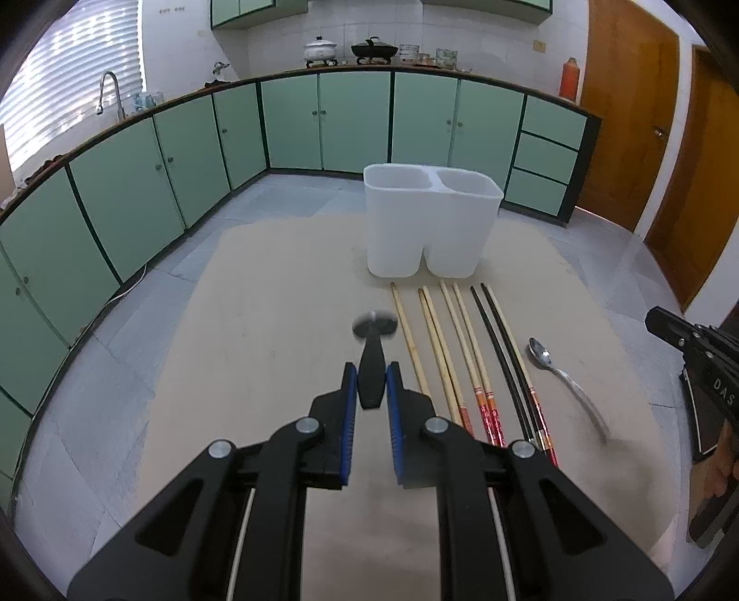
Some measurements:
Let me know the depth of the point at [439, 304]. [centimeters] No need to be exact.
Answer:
32
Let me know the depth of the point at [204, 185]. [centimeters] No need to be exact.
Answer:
135
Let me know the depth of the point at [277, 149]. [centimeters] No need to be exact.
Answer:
177
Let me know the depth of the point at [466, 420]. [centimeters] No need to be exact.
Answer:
22
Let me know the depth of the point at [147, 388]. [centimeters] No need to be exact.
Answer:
73
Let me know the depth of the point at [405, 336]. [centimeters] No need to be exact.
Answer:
29
